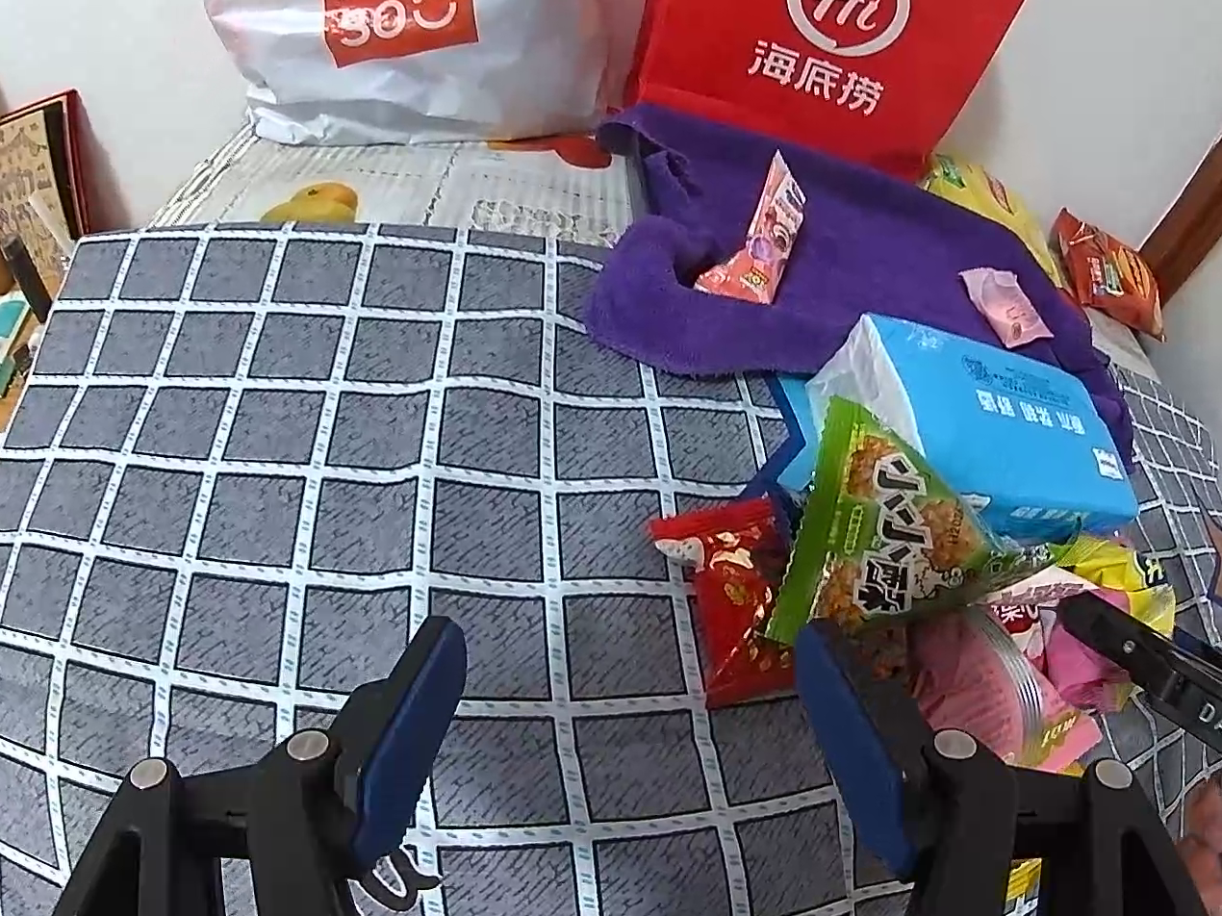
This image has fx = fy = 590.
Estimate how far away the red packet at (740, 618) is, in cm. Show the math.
True size ≈ 6.6 cm
Edge pixels: (713, 505), (760, 699)
Size in pixels = √((760 − 713)² + (699 − 505)²) = 200 px
Distance from the camera = focal length × true size / size in pixels = 590 × 6.6 / 200 = 19.5 cm
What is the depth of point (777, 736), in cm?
17.3
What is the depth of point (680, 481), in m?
0.220
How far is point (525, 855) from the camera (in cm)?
13.5
